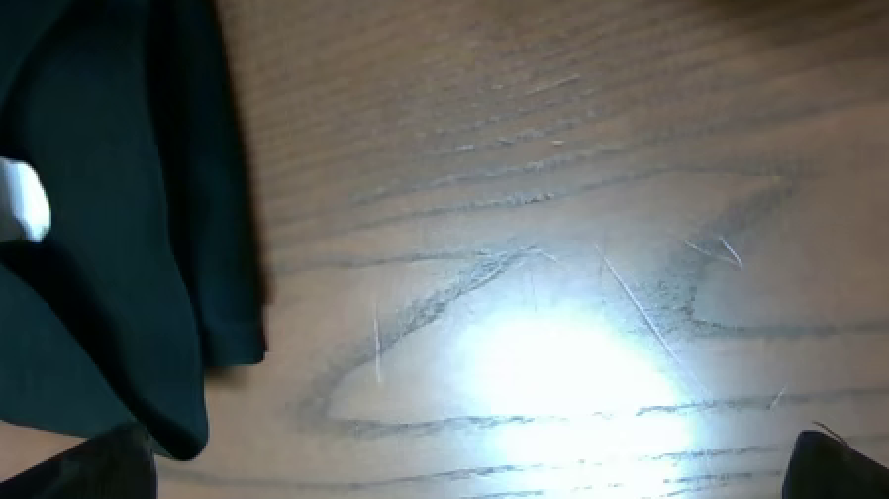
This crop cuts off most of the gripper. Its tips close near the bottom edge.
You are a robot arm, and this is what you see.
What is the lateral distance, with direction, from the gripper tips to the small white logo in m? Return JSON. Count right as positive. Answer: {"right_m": -0.142}
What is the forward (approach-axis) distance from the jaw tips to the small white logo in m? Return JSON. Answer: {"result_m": 0.113}
